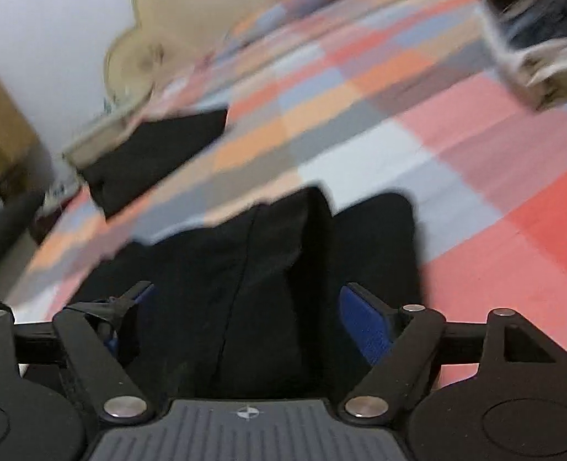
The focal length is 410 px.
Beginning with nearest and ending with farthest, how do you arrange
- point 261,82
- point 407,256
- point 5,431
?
1. point 5,431
2. point 407,256
3. point 261,82

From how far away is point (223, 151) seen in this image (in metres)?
0.55

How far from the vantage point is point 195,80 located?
1245 millimetres

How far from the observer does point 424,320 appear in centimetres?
9.0

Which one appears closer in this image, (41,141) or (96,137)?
(96,137)

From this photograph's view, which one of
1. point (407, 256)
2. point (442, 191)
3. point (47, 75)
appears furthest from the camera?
point (47, 75)

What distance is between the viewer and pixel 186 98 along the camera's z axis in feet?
3.43

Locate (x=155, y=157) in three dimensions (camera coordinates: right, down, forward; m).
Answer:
(-0.199, -0.111, 0.613)

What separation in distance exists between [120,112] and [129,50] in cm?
37.5

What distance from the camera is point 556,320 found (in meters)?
0.15

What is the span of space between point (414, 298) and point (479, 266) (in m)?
0.05

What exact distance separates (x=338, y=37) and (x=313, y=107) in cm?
36.2

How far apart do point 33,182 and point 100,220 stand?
5.242 feet

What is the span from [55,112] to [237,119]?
156.9 cm

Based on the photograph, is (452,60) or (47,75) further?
(47,75)

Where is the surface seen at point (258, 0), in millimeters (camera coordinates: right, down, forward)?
(-97, -994, 1590)

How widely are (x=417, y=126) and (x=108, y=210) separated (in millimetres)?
431

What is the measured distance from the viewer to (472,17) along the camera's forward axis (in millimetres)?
499

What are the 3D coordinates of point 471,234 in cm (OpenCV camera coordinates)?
(10.6, 0.4, 21.6)

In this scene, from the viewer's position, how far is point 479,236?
0.21m

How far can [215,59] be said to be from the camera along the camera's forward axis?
1372mm

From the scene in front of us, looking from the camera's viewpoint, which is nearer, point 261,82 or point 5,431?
point 5,431

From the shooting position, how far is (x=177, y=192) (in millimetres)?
505
